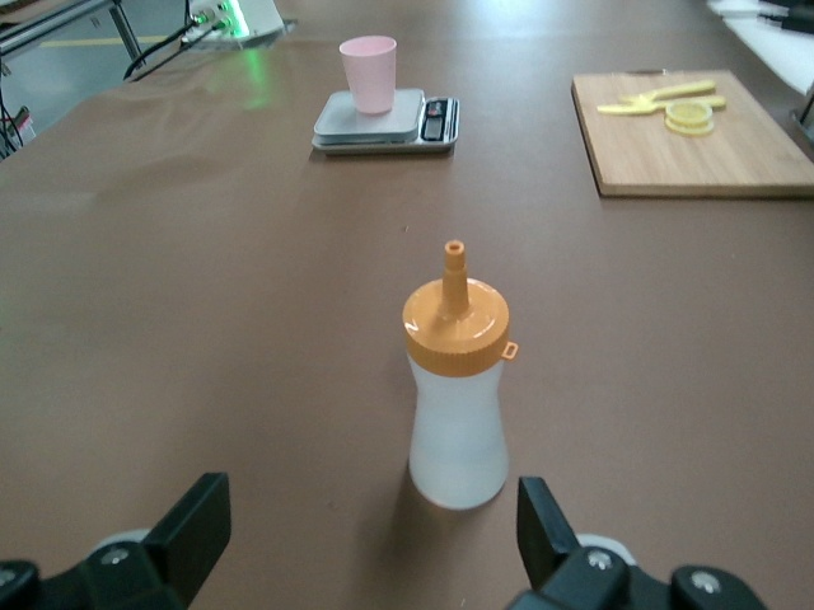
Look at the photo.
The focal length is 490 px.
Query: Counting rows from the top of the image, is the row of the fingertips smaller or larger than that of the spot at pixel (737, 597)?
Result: smaller
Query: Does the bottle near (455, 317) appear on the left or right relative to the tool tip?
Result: right
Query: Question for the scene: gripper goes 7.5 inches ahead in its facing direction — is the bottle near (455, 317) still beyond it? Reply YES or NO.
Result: NO
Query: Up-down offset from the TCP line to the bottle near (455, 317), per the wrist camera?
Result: up: 1.8 inches
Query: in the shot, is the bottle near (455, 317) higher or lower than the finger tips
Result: higher
